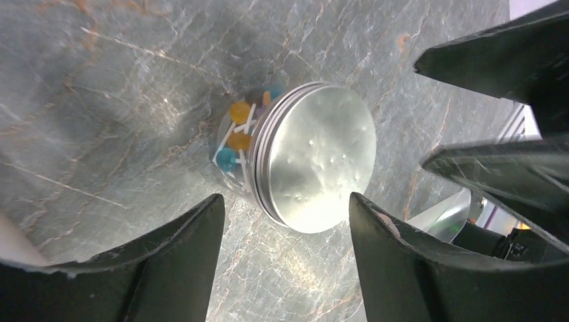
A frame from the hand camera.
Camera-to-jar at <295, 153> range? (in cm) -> 13.8
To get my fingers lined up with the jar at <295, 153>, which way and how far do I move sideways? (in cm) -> right: 0.5
